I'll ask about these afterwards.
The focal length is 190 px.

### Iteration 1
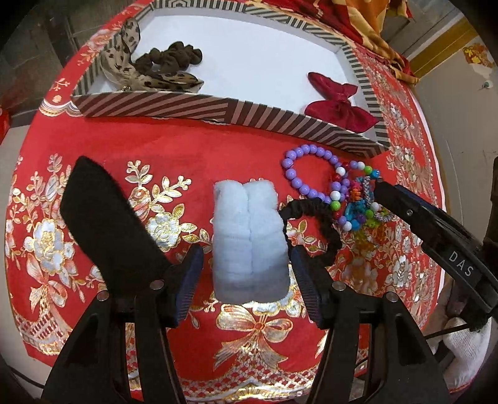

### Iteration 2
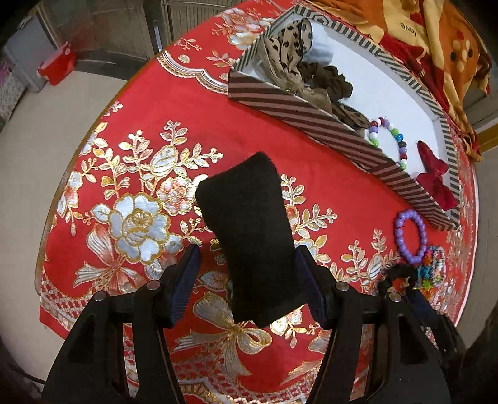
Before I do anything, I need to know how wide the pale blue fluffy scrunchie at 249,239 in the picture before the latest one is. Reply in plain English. roughly 4.5 cm
